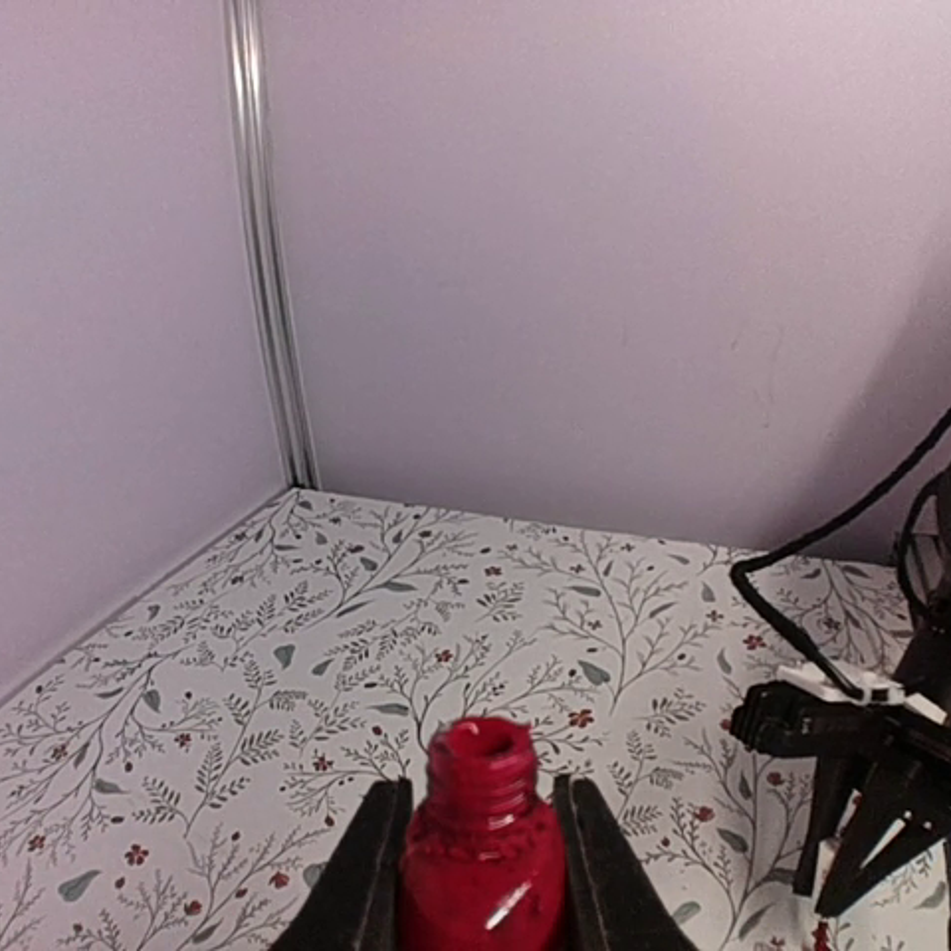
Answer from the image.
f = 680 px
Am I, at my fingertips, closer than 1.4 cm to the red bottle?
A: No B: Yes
A: No
